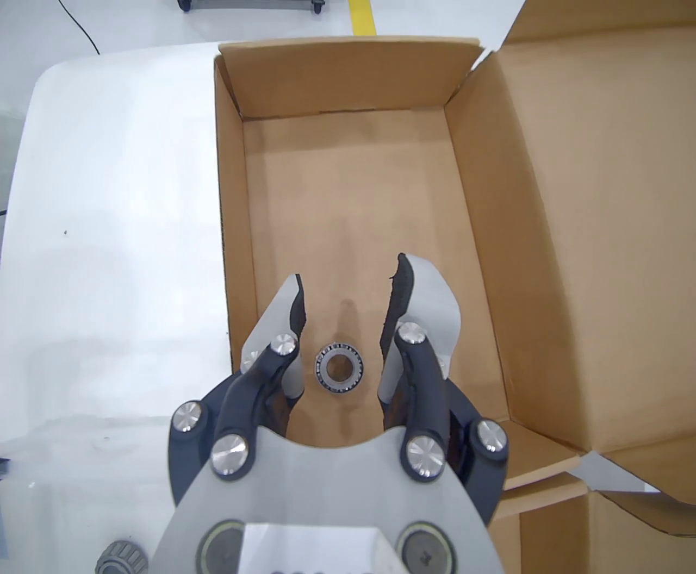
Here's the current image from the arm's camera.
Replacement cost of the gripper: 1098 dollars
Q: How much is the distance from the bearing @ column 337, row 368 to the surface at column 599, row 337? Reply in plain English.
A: Best guess: 177 millimeters.
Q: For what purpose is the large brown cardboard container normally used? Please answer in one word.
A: Packaging
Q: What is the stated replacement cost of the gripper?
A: 1098 dollars
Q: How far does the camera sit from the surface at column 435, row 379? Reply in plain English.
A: Roughly 71 millimeters from the viewpoint.
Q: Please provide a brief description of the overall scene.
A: A two-fingered robotic gripper is positioned above an open cardboard box, with a small ring-shaped metal part lying between its fingers. The box stands beside a white surface, on which another metal part is partly visible at the lower left. A pale floor with a yellow stripe can be seen in the background.
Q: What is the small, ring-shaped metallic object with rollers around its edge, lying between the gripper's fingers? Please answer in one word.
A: Bearing
